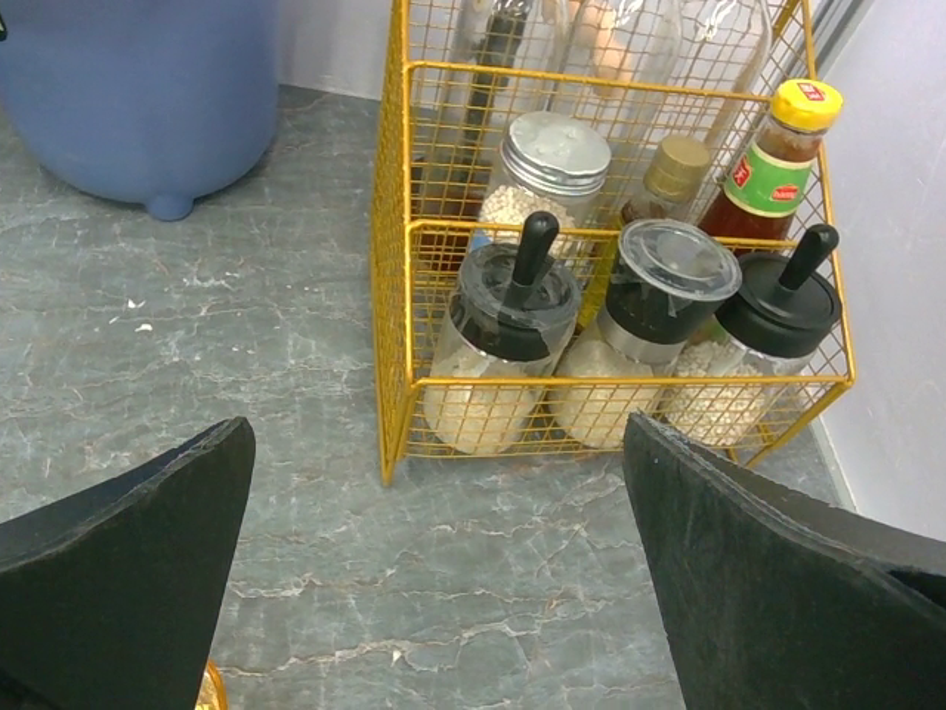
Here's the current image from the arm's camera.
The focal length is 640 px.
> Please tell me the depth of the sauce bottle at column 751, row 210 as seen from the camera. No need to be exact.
Around 14 in
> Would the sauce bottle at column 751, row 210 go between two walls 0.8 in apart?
No
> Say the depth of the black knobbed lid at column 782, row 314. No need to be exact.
Around 13 in
